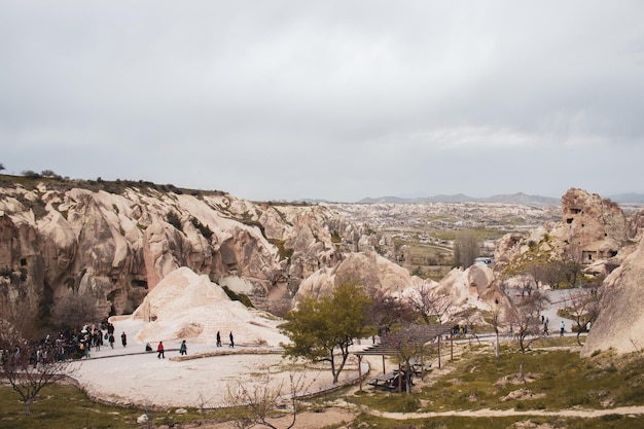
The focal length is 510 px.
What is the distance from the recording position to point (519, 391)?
1889 cm

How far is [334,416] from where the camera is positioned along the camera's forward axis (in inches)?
746

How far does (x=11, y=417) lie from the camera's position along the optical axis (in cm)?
1858

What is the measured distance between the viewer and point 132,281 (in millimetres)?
64500

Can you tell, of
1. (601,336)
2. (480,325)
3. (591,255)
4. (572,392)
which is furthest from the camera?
(591,255)

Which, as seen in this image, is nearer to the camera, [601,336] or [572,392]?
[572,392]

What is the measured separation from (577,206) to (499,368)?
57.1m

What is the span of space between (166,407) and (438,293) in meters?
33.7

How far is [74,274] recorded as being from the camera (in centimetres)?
5931

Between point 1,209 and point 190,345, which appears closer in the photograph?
point 190,345

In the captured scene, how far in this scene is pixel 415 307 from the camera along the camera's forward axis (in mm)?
43156

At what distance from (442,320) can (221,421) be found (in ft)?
100

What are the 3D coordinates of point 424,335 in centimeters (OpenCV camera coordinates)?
(539, 639, 2675)

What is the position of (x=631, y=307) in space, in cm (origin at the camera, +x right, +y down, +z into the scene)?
(1186, 355, 1950)

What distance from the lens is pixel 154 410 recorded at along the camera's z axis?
2075 cm

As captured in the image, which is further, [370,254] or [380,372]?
[370,254]

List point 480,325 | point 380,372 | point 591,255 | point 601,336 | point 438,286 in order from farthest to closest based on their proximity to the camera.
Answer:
1. point 591,255
2. point 438,286
3. point 480,325
4. point 380,372
5. point 601,336

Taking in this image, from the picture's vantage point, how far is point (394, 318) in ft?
132

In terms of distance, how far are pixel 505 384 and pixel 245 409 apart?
1088 centimetres

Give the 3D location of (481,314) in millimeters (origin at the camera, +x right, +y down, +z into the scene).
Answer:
(14026, 8749, 44562)

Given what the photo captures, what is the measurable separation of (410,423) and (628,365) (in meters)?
7.61

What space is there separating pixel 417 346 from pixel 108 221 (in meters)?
53.7

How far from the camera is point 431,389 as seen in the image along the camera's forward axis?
23.6m
